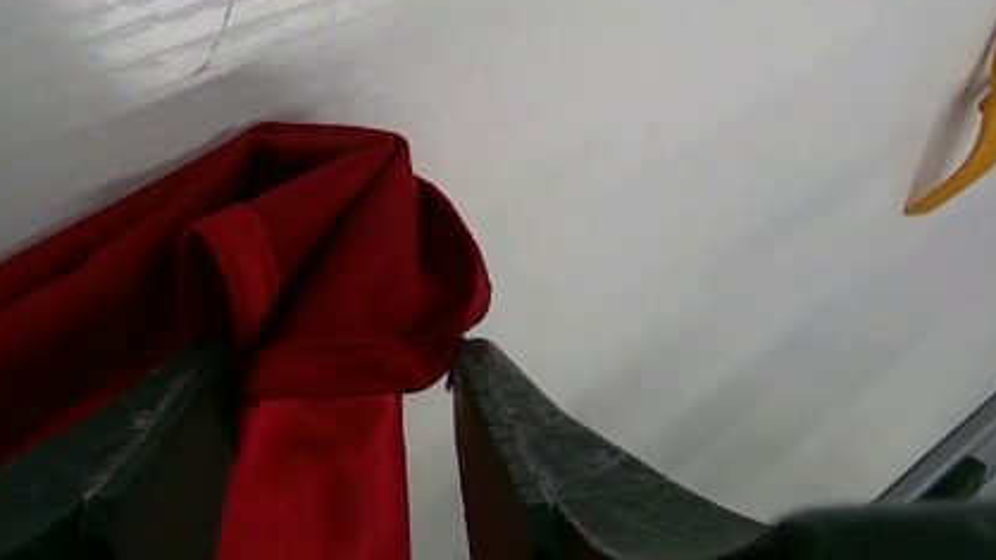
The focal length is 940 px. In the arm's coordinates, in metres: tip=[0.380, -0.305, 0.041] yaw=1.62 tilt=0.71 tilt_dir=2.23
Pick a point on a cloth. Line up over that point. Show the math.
Cloth: at (296, 246)
Going straight down, the gripper lands at: (259, 278)
Gap right in the image ≈ -0.004 m
Gap up in the image ≈ 0.017 m
Image right, in the arm's axes = (cos(yaw), sin(yaw)) = (cos(1.62), sin(1.62)) = (-0.049, 0.999)
Image up, in the arm's axes = (-sin(yaw), cos(yaw)) = (-0.999, -0.049)
Move = gap right * image right + gap up * image up = -0.004 * (-0.049, 0.999) + 0.017 * (-0.999, -0.049) = (-0.017, -0.005) m
Goal = tip + move = (0.380, -0.305) + (-0.017, -0.005) = (0.363, -0.310) m
Length of the move = sqrt((-0.017)^2 + (-0.005)^2) = 0.018 m
Lined up already (within 0.02 m)? 0.018 < 0.02, so yes
